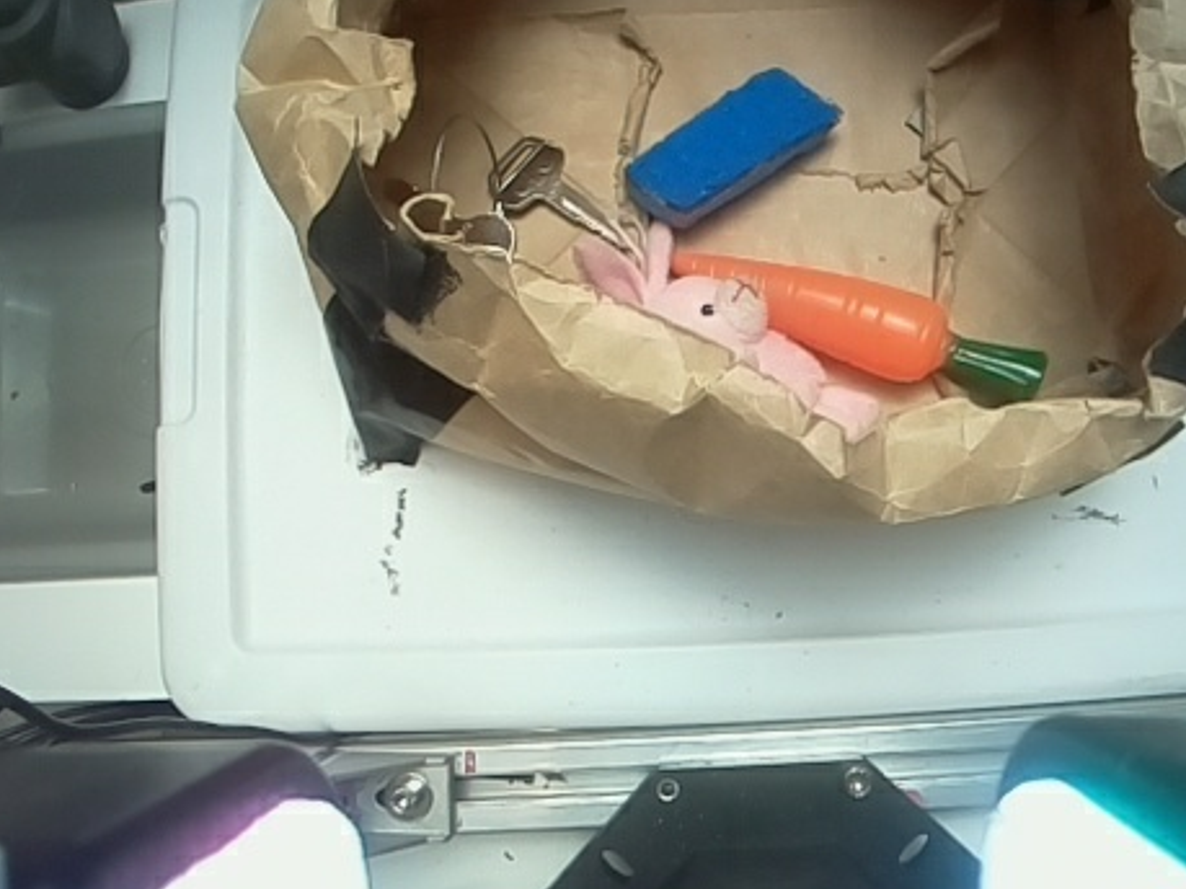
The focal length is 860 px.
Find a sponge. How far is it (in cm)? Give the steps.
Location: (732, 146)
Endpoints: (639, 204), (814, 94)
Span in the image = √((814 − 639)² + (204 − 94)²) = 207 px
Physical span ≈ 7.2 cm
Depth = focal length × physical span / span in the image = 860 × 7.2 / 207 = 29.9 cm
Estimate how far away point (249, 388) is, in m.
0.29
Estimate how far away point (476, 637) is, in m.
0.28
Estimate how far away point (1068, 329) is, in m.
0.28
